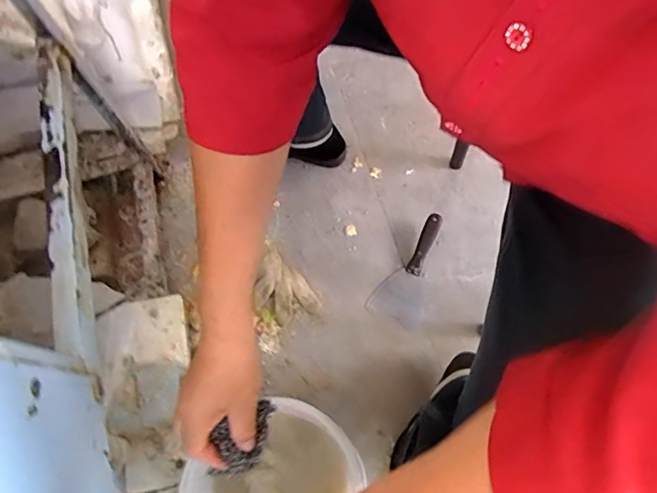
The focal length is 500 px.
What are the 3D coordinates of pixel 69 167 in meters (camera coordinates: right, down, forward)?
(-0.311, -0.094, 0.601)

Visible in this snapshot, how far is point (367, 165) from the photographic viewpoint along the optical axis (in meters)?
1.015

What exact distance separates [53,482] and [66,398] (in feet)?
0.252

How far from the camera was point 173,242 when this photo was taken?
0.966 meters

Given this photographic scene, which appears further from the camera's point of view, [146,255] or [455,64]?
[146,255]

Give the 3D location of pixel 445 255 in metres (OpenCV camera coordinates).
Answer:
(0.218, 0.016, 0.931)

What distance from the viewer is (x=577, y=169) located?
0.814 feet

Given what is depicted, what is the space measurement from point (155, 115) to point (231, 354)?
0.669 metres

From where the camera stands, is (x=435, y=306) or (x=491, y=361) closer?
(x=491, y=361)

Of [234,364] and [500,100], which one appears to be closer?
[500,100]

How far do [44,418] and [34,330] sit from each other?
0.241 meters

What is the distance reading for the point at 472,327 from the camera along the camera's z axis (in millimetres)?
884

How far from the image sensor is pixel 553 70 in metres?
0.217

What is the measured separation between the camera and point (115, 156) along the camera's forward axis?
3.121ft

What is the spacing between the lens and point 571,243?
0.387 metres

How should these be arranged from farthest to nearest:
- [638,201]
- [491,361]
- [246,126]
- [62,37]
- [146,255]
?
[146,255] > [62,37] > [491,361] > [246,126] > [638,201]

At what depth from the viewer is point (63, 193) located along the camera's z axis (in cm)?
57.8

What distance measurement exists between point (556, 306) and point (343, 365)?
54.7cm

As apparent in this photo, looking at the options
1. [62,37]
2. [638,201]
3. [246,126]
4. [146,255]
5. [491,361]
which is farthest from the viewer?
[146,255]

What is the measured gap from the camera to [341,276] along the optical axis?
0.925 meters

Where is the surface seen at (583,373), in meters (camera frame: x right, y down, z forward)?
(0.138, 0.069, 0.271)

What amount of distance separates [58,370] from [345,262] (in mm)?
560

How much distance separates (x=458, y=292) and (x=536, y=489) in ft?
2.201
